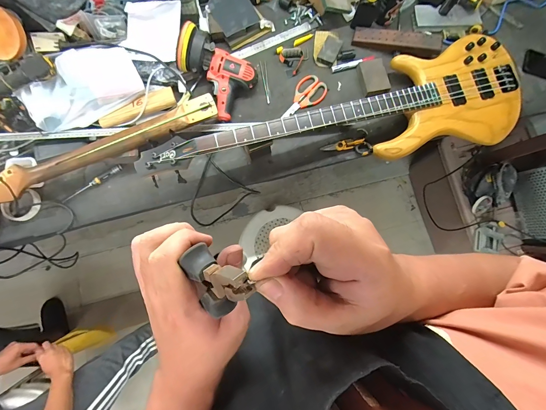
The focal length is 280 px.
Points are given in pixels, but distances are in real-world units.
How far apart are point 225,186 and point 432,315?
0.60m

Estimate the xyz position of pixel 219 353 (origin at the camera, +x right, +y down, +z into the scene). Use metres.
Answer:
(-0.045, 0.126, 0.237)

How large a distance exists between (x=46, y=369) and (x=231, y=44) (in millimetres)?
1103

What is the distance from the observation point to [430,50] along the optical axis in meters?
0.78

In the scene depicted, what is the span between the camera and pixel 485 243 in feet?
3.58

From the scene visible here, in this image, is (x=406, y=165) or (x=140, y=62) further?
(x=406, y=165)

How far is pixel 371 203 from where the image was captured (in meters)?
1.52

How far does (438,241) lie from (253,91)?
44.21 inches

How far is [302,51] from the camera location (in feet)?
2.75

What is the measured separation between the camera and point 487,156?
111.7 cm

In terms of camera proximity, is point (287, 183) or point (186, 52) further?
point (287, 183)

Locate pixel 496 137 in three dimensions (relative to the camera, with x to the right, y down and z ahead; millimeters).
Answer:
(620, -187, 769)

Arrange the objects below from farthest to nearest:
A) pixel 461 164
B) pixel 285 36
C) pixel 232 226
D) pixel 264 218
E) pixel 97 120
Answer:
1. pixel 232 226
2. pixel 461 164
3. pixel 264 218
4. pixel 285 36
5. pixel 97 120

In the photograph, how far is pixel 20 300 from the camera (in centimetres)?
140.4

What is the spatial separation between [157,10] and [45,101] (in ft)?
1.19

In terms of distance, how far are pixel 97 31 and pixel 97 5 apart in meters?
0.06

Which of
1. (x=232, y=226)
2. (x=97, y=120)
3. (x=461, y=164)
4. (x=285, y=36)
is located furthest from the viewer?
(x=232, y=226)

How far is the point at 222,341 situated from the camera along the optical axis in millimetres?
230

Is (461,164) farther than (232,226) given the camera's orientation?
No

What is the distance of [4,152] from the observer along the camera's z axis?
72.0 cm

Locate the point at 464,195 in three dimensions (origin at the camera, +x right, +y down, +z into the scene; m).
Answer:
(0.790, -0.038, 1.146)

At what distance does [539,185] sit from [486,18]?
24.24 inches

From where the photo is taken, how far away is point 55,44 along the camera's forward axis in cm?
76.8
